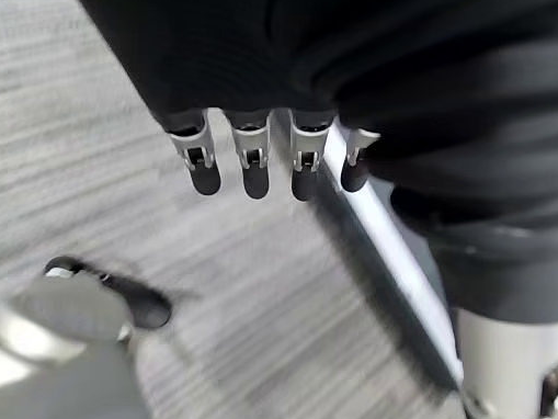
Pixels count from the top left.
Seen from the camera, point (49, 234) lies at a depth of 20.8 inches.
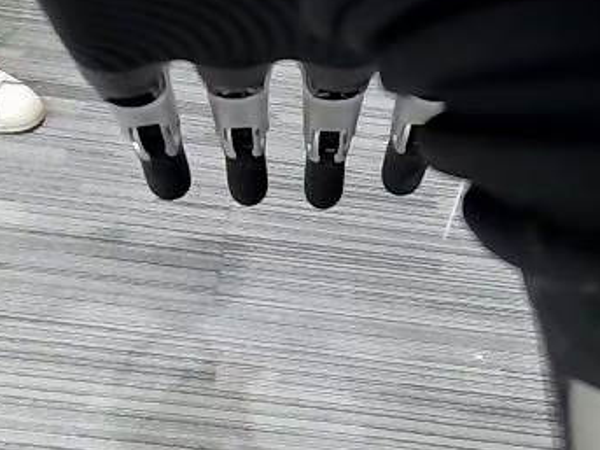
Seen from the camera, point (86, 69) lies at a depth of 3.7 inches.
